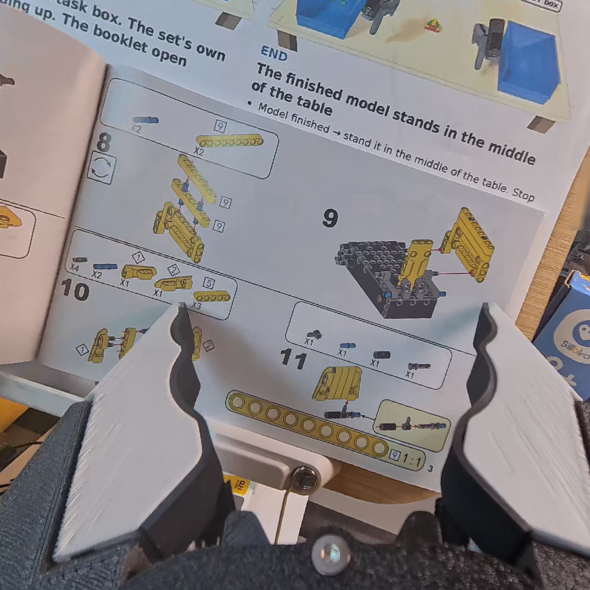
**what is distance of the point at (360, 87) to the camera
[1] 4 cm
[2] 2 cm
[3] 8 cm
[4] 14 cm**
4

**Is the point at (528, 93) less than 9 cm from the camera?
[1] Yes
[2] No**
2

**Do you think the point at (500, 366) or the point at (29, 329) is closer to the camera?
[1] the point at (500, 366)
[2] the point at (29, 329)**
1

**I want to know how far the point at (528, 93) is from the point at (207, 110).
[1] 27 cm
[2] 13 cm
[3] 3 cm
[4] 6 cm**
2

